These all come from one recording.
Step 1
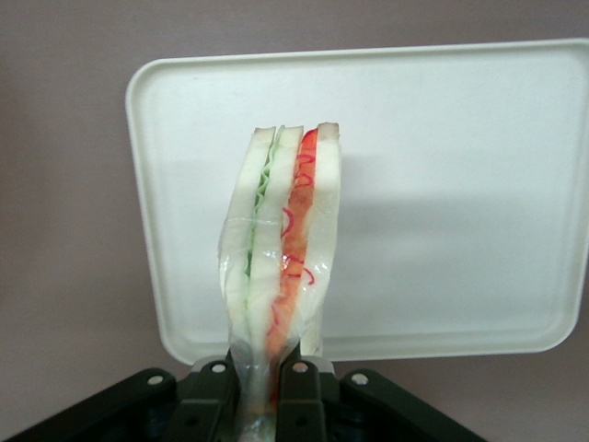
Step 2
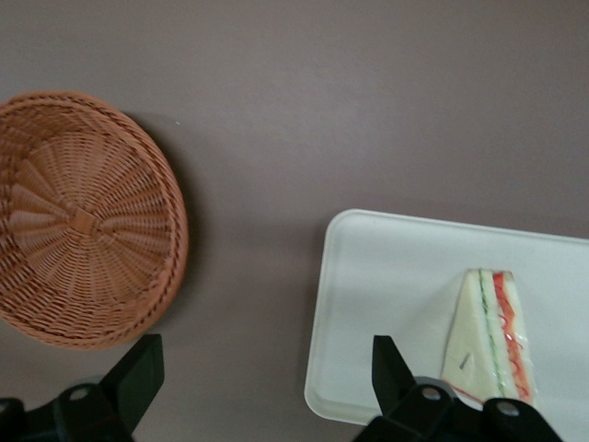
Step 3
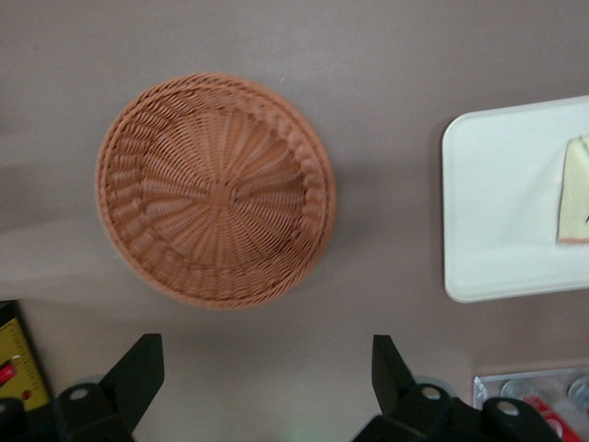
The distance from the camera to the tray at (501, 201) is 48.3cm.
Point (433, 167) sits 47.1cm from the camera.
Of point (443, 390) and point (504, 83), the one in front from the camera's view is point (443, 390).
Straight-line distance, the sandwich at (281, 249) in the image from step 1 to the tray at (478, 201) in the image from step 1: 23.4cm.
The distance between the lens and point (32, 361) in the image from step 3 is 55.6cm.
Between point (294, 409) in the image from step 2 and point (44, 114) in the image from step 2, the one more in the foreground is point (44, 114) in the image from step 2.
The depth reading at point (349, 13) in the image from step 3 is 41.8cm.
